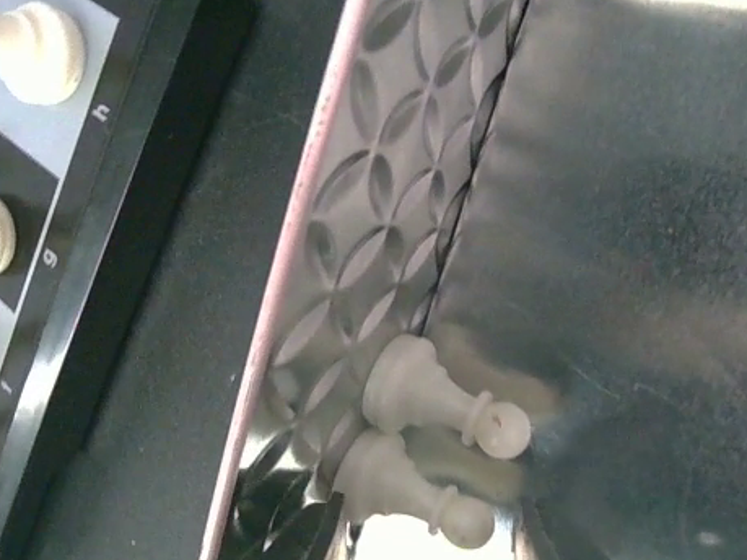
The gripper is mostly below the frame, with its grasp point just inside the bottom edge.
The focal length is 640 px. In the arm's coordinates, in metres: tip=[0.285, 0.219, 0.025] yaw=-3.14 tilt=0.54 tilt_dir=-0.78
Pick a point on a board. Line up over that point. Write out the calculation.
Board: pixel (87, 171)
Spot straight below the gripper: (430, 534)
Offset right in the picture ≈ -0.070 m
Offset up in the picture ≈ 0.058 m
Picture right, in the arm's axes = (cos(yaw), sin(yaw)) = (cos(-3.14), sin(-3.14)) = (-1.000, -0.002)
Picture up, in the arm's axes = (-sin(yaw), cos(yaw)) = (0.002, -1.000)
Move = offset right × picture right + offset up × picture up = -0.070 × (-1.000, -0.002) + 0.058 × (0.002, -1.000) = (0.070, -0.058) m
Target = tip + move = (0.285, 0.219) + (0.070, -0.058) = (0.355, 0.161) m
Length of the move = √(0.070² + (-0.058)²) = 0.091 m
Lined up to begin with (within 0.02 m)? 0.091 ≥ 0.02, so no
